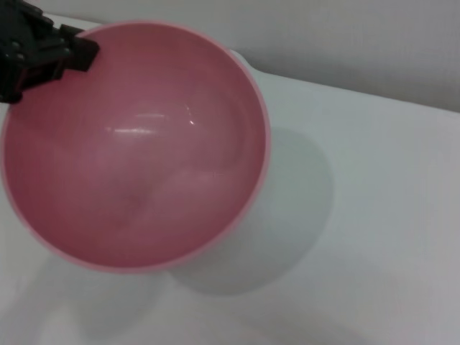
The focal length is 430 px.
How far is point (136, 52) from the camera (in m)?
0.27
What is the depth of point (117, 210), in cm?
28.0
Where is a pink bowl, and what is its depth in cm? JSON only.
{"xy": [136, 156], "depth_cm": 29.8}
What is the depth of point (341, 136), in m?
0.34
